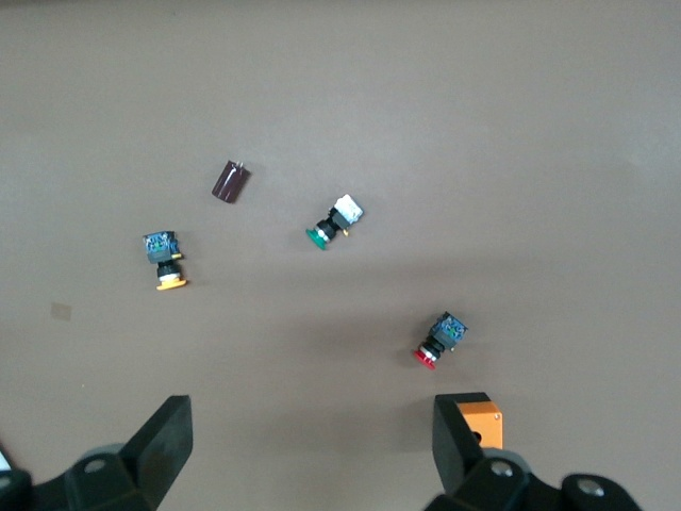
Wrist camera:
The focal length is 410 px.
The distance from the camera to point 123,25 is 21.6 in.
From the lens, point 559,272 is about 22.9 in away.
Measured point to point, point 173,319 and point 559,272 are 22.0 in apart.
